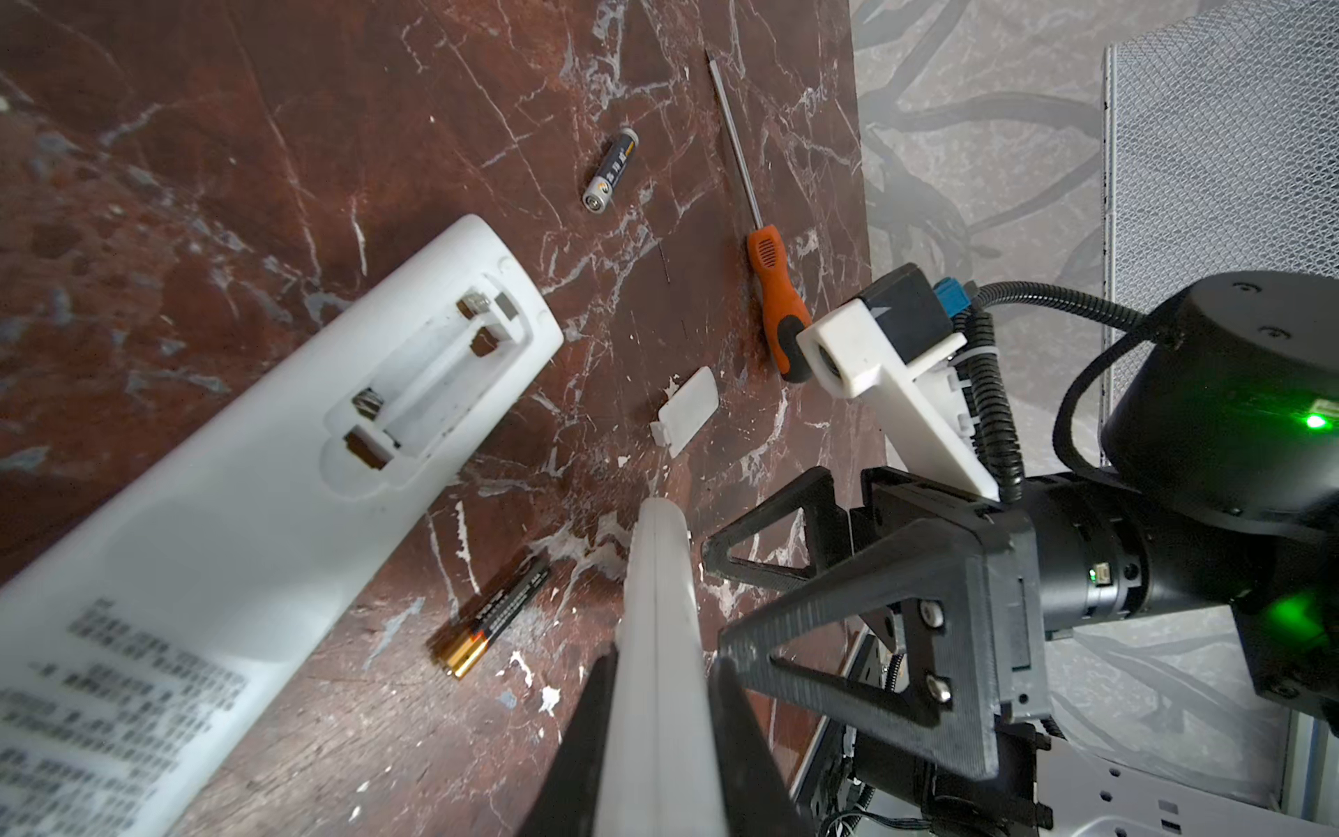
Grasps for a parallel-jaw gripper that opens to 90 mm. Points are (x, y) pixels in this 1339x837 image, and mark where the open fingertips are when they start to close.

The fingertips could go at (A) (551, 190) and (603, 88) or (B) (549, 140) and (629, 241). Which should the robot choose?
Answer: B

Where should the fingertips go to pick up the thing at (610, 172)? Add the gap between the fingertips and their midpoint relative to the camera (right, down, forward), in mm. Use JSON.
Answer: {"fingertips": [[582, 137], [626, 199]], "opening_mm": 31, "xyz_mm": [-27, -103, 209]}

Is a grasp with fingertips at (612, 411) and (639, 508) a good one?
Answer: No

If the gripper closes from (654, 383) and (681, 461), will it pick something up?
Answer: Yes

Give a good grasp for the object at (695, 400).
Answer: [[660, 350], [701, 467]]

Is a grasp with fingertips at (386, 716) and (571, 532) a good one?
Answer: Yes

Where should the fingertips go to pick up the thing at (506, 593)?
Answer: [[471, 574], [515, 641]]

